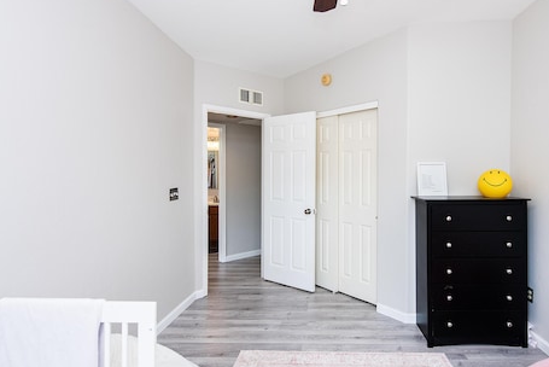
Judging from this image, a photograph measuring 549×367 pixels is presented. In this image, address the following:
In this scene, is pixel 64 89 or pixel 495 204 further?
pixel 495 204

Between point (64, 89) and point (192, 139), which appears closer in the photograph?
point (64, 89)

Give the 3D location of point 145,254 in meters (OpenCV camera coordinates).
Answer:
(-0.96, 0.53, 2.77)

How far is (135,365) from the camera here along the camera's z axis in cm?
171

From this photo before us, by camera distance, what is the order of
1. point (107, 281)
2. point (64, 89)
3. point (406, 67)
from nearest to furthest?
point (64, 89) → point (107, 281) → point (406, 67)

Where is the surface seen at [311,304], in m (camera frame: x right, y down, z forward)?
(0.39, 1.20, 3.41)

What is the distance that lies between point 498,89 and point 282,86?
2495mm

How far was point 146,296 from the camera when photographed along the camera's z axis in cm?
279

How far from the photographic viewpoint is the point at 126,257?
250 centimetres

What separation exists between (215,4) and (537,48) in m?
2.41

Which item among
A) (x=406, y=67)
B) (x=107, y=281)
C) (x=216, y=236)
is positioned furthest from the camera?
(x=216, y=236)

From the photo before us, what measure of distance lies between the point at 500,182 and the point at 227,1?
95.8 inches

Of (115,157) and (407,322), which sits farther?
(407,322)

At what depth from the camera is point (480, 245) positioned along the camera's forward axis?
2.37 meters

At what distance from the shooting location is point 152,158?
112 inches

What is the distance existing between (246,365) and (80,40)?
7.41ft

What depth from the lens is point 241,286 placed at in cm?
403

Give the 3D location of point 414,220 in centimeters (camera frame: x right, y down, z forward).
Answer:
(121, 31, 279)

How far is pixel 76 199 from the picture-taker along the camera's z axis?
2.02 metres

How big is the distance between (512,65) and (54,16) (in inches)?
127

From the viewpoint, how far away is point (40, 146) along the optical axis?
176cm

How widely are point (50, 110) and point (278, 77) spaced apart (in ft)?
9.40

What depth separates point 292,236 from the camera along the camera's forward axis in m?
3.89
